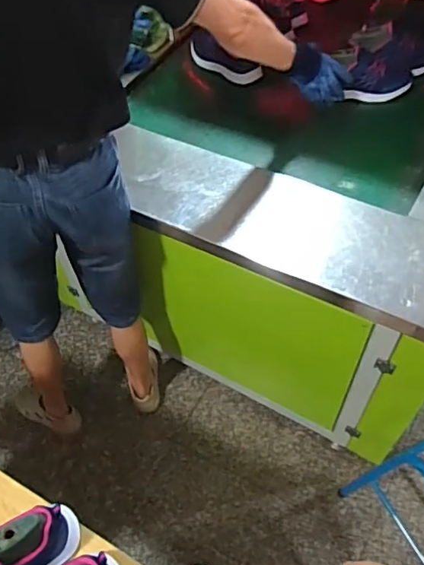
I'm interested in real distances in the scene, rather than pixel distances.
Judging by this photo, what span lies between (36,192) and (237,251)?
404 mm

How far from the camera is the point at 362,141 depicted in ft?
4.312

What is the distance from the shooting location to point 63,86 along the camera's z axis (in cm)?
84.2

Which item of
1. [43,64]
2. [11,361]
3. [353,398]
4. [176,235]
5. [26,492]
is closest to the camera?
[26,492]

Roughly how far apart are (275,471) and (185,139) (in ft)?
3.081

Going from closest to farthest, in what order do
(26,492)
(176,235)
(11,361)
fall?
(26,492) < (176,235) < (11,361)

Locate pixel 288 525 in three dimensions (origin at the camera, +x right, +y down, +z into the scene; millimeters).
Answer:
(212, 670, 1361)

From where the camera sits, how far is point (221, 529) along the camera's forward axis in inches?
53.59

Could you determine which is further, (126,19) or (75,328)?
(75,328)

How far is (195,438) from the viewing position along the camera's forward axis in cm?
153.5

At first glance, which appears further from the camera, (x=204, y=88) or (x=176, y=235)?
(x=204, y=88)

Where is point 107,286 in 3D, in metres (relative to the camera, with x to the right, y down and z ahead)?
(-0.239, 0.012, 1.183)

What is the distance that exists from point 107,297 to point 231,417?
0.614 metres

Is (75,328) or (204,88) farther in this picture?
(75,328)

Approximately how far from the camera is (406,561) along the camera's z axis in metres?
1.279

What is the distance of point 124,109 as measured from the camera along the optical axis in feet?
2.934

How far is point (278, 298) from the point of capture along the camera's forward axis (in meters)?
1.517

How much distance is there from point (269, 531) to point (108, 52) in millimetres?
1204

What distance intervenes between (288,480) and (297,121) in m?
0.981

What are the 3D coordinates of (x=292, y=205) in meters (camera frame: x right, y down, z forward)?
(0.173, -0.161, 1.150)

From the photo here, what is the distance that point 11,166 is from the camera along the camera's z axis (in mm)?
878

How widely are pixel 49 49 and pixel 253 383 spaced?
1.107 metres

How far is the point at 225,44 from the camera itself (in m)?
0.970
